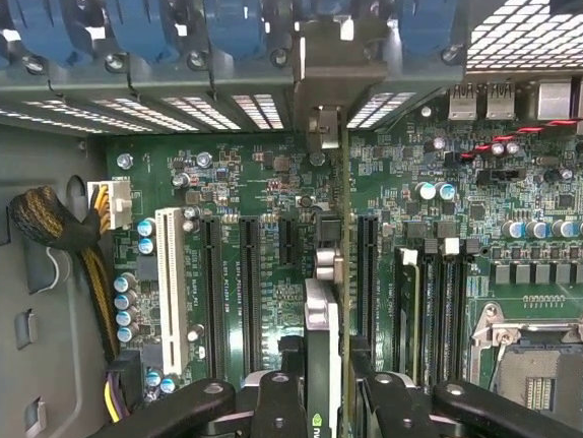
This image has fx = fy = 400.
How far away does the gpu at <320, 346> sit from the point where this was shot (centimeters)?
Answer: 13.0 centimeters or so.
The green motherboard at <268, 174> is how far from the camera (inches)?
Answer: About 8.3 inches from the camera.
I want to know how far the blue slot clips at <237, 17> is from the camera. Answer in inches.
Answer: Depth: 3.3 inches.
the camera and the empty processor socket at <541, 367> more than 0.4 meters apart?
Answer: No
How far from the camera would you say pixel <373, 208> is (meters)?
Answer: Roughly 0.211 meters.
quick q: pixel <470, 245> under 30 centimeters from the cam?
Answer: Yes
